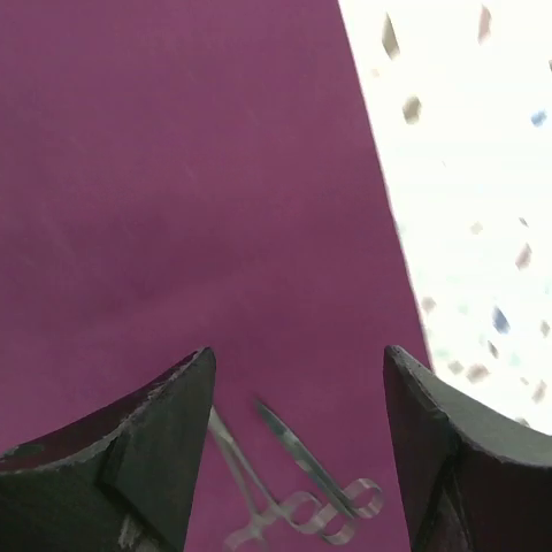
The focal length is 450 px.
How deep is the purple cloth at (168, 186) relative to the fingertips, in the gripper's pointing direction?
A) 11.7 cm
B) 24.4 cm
A
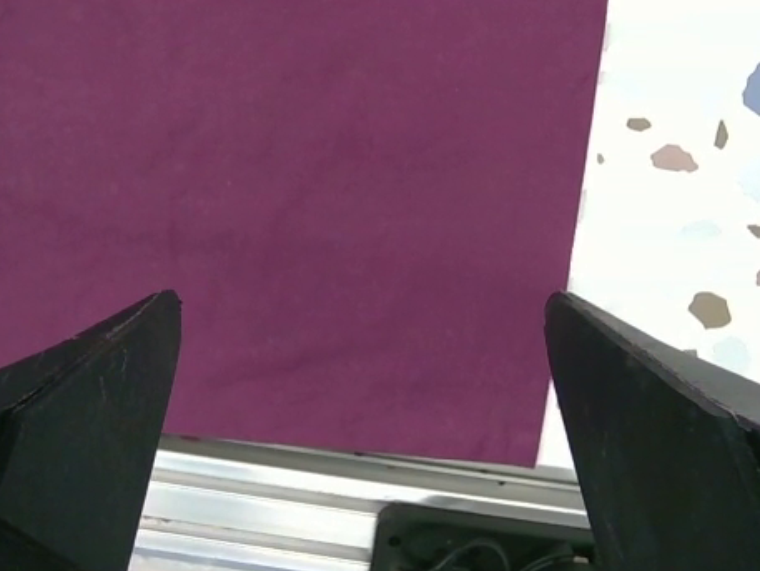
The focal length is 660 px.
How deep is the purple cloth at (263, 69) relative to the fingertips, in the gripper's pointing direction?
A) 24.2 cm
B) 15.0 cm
B
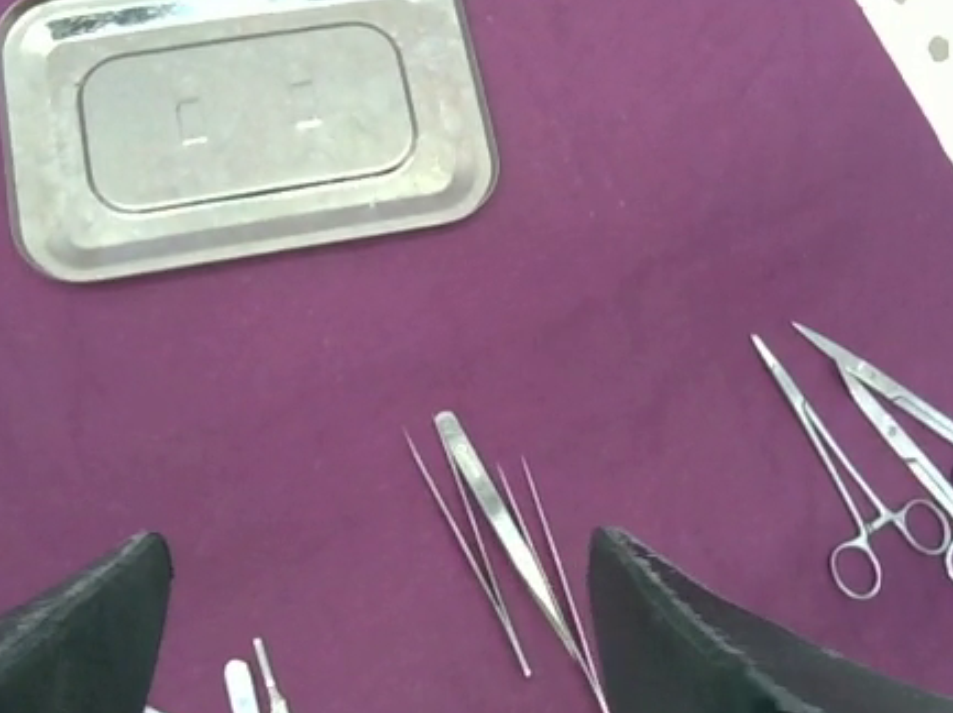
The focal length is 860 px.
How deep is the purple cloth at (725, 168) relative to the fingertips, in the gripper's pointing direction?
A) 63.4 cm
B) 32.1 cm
B
